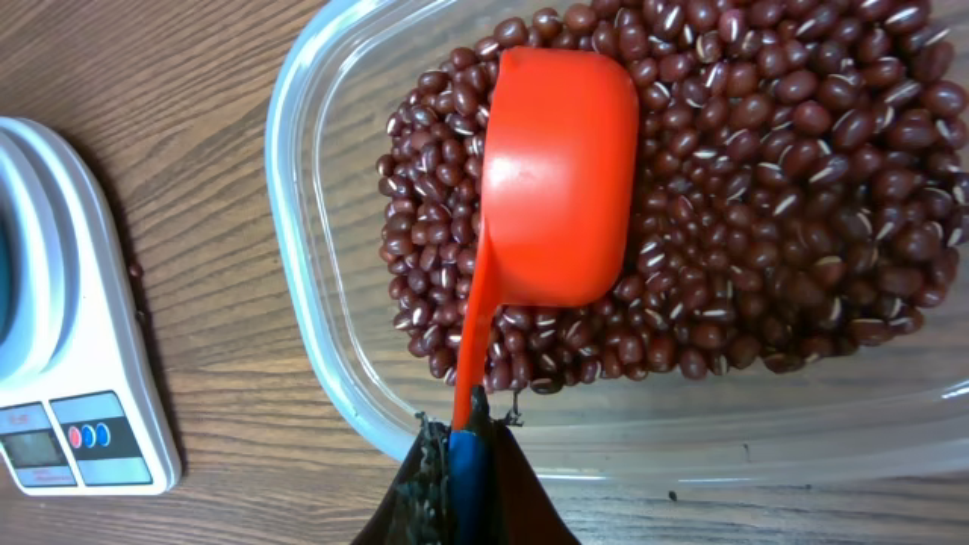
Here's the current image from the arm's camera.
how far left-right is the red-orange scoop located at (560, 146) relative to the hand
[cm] Right by 1.6 cm.
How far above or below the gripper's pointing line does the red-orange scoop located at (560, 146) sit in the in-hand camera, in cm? Up by 5.3 cm.
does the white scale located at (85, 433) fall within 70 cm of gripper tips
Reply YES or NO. YES.
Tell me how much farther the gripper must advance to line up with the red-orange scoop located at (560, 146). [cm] About 2.8 cm.
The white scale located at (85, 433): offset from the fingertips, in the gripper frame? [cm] Left by 22.2 cm; down by 12.5 cm; forward by 13.6 cm.
